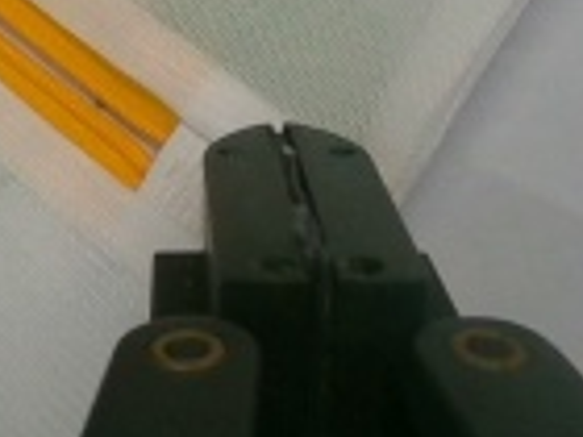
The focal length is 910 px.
Is the spot at x=501, y=409 in front of the spot at x=210, y=164, as seen from the camera? -> Yes.
What's the z-distance of the spot at x=497, y=193 from the camera? Measure in cm. -> 11.8 cm.
Can you tell if the spot at x=289, y=160 is more than 6 cm away from the camera? -> Yes.
How far away does the spot at x=351, y=126 sit from the point where this was shot? Measure in cm. -> 12.1 cm.
does the spot at x=501, y=305 sit closer to the lens than the spot at x=539, y=426 does -> No.
